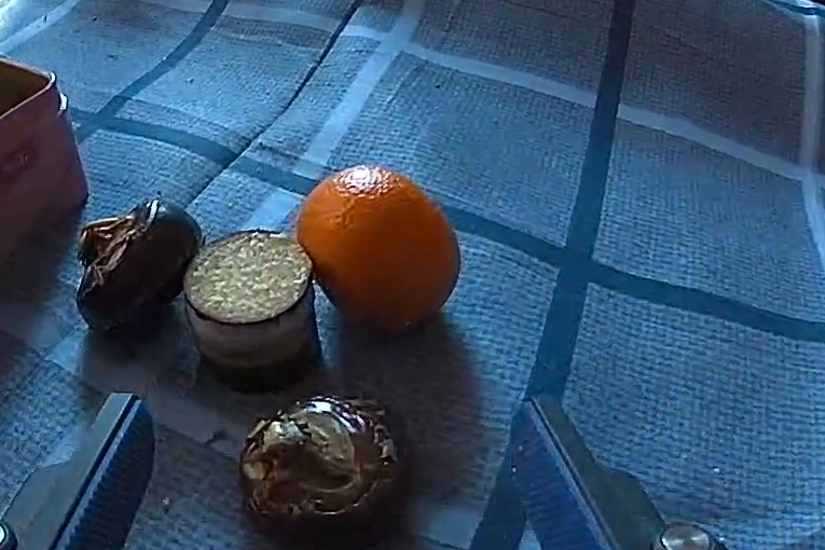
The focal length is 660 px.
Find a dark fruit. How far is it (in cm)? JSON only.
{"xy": [321, 464], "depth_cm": 13.4}
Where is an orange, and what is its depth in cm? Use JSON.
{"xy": [376, 247], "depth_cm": 16.7}
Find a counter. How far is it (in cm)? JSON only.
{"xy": [643, 159], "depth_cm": 25.4}
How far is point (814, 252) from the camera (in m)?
0.208
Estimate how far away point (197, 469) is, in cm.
15.6
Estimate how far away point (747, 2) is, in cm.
27.5
